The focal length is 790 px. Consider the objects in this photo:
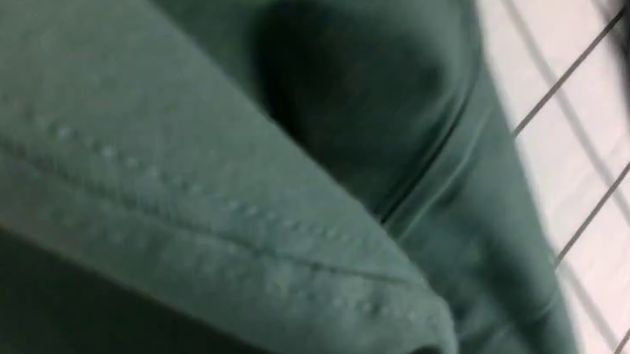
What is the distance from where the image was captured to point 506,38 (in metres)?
0.276

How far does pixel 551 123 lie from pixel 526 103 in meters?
0.014

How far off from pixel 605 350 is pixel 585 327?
0.014 meters

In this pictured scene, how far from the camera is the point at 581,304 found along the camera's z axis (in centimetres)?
28.2

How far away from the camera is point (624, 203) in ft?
0.978

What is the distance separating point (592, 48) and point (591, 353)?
0.117 m

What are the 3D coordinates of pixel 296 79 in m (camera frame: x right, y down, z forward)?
(-0.005, -0.028, 0.232)

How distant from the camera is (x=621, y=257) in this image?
295 mm

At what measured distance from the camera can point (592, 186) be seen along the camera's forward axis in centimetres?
29.0

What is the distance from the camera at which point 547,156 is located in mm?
280

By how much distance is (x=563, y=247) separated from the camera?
28.0cm

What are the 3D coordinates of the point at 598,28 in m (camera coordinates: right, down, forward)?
(0.109, -0.058, 0.300)

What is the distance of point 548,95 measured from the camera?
28.4 cm

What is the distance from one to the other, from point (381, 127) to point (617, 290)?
0.125 m

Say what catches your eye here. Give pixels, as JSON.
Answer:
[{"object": "stitched hem", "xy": [195, 219]}]
